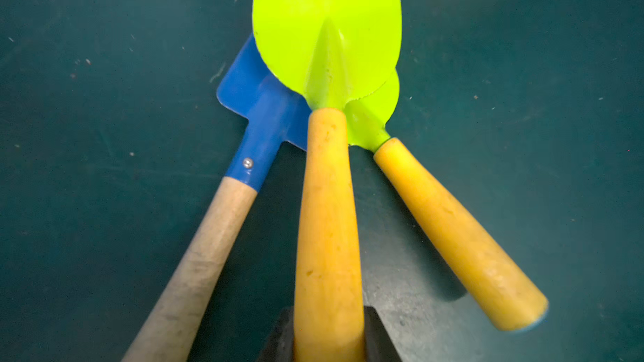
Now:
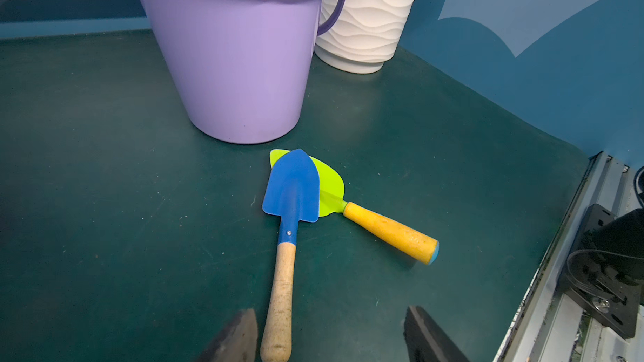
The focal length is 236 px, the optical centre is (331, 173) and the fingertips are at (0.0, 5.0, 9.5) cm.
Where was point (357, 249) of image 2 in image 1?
[374, 230]
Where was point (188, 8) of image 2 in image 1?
out of view
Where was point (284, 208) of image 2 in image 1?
[260, 107]
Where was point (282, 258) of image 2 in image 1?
[216, 211]
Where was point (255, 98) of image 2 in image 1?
out of view
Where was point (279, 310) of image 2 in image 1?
[170, 313]
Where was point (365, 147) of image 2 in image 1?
[472, 32]
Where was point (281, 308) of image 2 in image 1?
[174, 310]
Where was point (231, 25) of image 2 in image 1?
out of view
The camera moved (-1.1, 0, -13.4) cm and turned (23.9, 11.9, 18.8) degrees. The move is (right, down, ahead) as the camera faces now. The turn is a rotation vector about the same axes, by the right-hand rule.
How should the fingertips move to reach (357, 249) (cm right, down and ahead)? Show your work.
In image 1: (374, 230)
Lens distortion: small
Without the rotation = (374, 230) rotated by (-23.9, -11.9, -18.8) degrees = (365, 335)
Disparity in y = 335 − 249 = 86 px
Pixels from centre = 335 − 173 = 162 px
Depth = (focal length × move down − pixels from centre × move ahead) / disparity = (236 × 0 − 162 × (-13.4)) / 86 = (0 − (-2170.8)) / 86 = 2170.8 / 86 = 25.2 cm
Right of the camera ≈ 2.7 cm
Down from the camera ≈ 7.6 cm
From the fingertips = (right, down, depth) − fingertips = (2.7, 7.6, 25.2) − (0.0, 5.0, 9.5) = (2.7, 2.6, 15.7) cm
If I closed now, would that point be between the fingertips? no
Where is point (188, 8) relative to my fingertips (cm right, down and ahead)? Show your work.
In image 1: out of view, so can't triangulate
Depth by eye ≈ 18.4 cm
Right of the camera ≈ -11.2 cm
Down from the camera ≈ -12.1 cm
From the fingertips = (right, down, depth) − fingertips = (-11.2, -12.1, 18.4) − (0.0, 5.0, 9.5) = (-11.2, -17.1, 8.9) cm
If I closed now, would that point be between the fingertips? no
